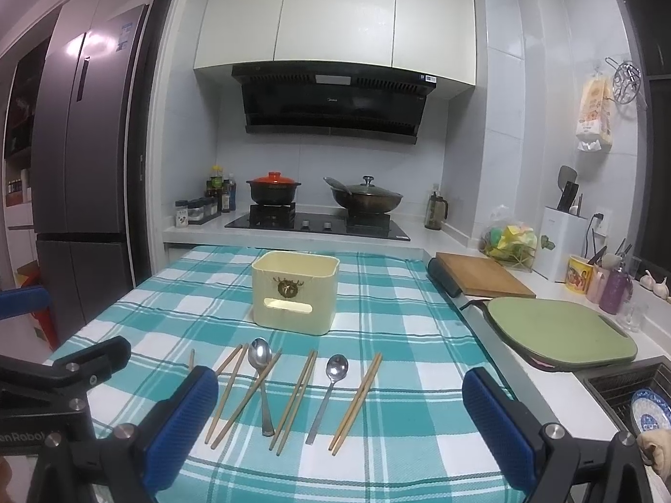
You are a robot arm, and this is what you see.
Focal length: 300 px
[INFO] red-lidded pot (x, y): <274, 190>
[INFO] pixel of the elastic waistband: Elastic waistband not visible.
